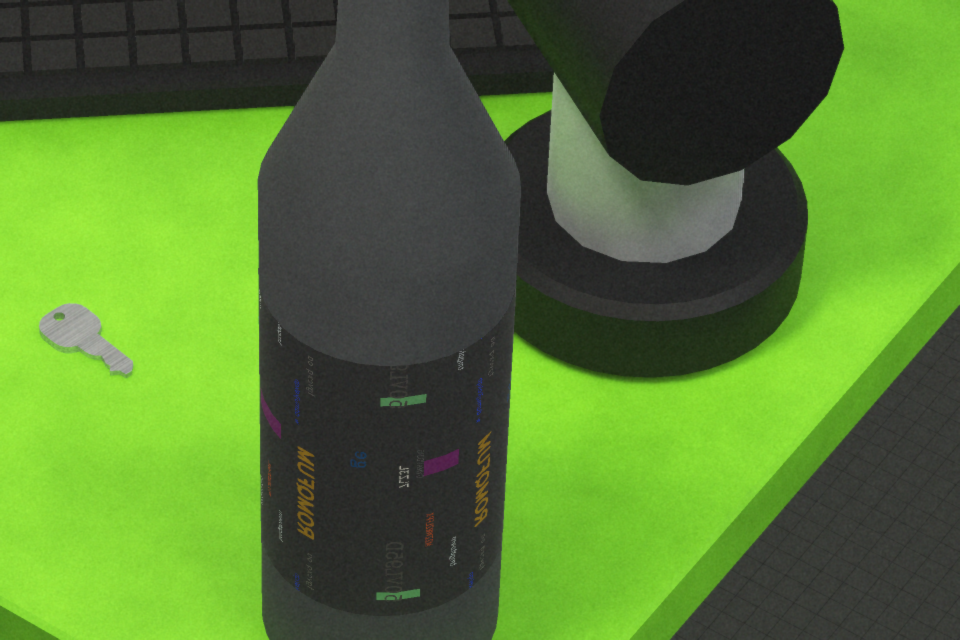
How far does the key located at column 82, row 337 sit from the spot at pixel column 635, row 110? 0.7 feet
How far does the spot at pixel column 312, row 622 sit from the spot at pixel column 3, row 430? 0.5 feet
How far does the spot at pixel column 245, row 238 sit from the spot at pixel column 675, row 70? 0.7 feet
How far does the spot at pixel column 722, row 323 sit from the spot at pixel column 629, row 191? 0.2 feet
